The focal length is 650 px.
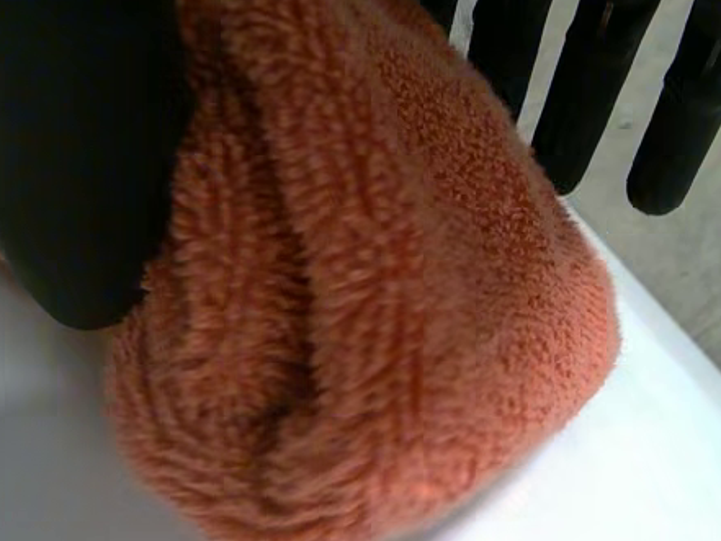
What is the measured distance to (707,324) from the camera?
590 mm

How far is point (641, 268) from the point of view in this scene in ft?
2.091

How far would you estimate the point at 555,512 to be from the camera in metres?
0.182

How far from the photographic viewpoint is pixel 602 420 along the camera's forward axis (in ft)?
0.841

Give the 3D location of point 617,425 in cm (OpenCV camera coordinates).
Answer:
(10.9, 6.6, 26.4)

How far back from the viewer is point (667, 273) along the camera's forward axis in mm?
620

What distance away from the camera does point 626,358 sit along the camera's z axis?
357 mm

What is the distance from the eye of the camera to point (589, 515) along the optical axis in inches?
7.62

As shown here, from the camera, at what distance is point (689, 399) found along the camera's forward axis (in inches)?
15.39

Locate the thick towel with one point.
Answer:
[391, 319]

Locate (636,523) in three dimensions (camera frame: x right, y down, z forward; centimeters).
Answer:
(9.4, 8.7, 21.0)
